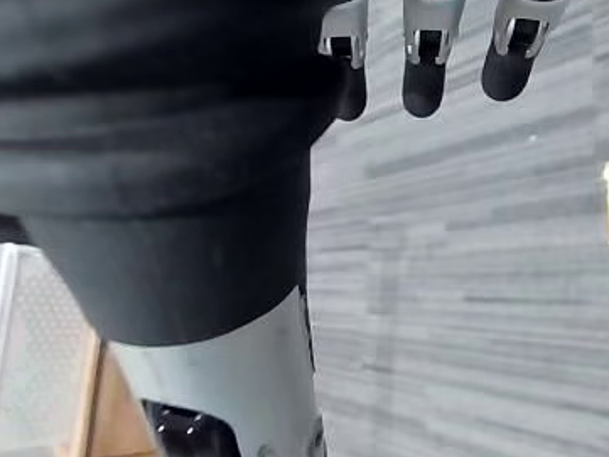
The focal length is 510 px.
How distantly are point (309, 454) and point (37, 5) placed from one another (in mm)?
66

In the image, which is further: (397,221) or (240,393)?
(397,221)

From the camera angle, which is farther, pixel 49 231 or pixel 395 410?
pixel 395 410

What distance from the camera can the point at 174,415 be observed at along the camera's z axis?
2.65 inches

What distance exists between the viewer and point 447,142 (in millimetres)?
896

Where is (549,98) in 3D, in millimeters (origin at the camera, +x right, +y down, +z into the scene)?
(363, -194, 720)

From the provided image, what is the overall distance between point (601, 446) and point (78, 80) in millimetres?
744

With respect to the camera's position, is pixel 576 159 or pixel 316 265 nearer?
pixel 576 159

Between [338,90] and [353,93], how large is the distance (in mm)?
105

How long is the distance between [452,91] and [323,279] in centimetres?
52.5

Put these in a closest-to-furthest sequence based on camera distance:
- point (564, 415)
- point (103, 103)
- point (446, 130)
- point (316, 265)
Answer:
point (103, 103), point (564, 415), point (446, 130), point (316, 265)

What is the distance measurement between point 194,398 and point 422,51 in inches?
5.23

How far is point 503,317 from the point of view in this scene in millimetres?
755

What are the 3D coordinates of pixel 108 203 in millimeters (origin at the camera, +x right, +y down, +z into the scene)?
(-19, -3, 53)

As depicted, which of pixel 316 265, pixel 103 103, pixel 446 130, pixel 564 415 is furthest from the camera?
pixel 316 265

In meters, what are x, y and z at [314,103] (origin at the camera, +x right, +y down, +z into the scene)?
(0.001, -0.014, 0.057)

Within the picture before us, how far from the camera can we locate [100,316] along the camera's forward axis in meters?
0.065

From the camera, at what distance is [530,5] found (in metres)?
0.120

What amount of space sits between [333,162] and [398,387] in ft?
1.780

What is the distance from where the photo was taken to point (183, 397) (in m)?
0.065

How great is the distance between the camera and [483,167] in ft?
2.676

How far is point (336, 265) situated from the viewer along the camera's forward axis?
116.2 cm

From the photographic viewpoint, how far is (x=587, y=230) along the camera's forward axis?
2.121ft
